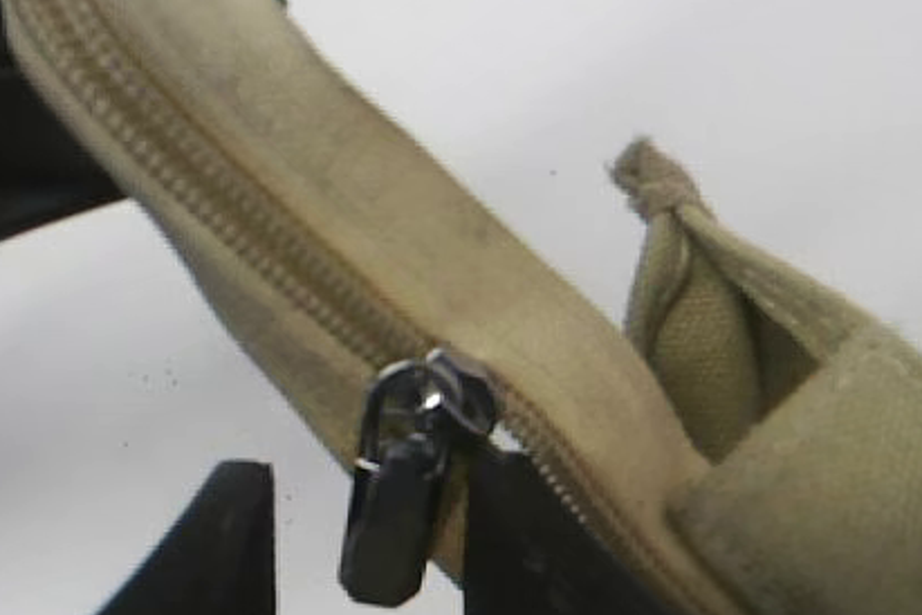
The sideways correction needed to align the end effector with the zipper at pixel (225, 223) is 0.5 in to the left.
